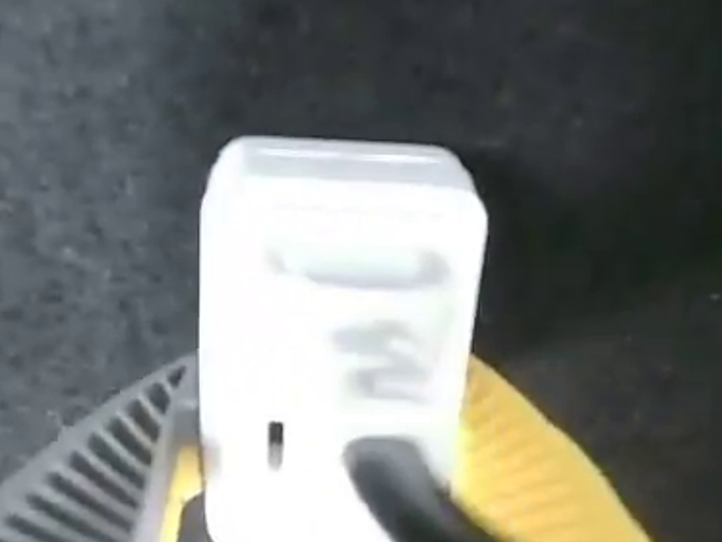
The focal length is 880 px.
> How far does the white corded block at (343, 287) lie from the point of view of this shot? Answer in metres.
0.092 metres
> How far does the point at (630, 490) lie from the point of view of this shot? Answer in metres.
0.145 metres
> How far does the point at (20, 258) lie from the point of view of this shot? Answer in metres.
0.112 metres
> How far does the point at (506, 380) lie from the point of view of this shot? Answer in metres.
0.129 metres
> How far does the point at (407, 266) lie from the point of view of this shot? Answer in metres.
0.092 metres
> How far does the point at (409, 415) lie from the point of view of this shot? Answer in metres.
0.101 metres
